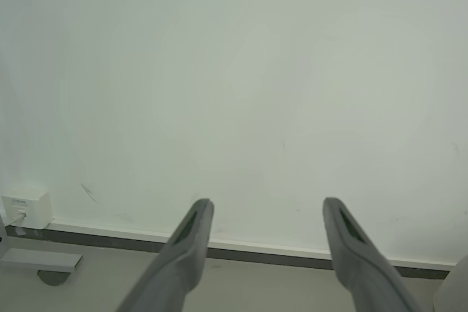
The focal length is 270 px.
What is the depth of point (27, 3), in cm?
49.7
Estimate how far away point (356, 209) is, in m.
0.742
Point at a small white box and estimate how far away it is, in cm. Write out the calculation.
Position in the image: (25, 201)
Edges: (26, 188), (26, 227)
Size in pixels = 227 - 188 = 39 px
Real size ≈ 9.8 cm
Depth = focal length * real size / size in pixels = 270 * 9.8 / 39 = 67.8 cm
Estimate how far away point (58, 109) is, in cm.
59.0
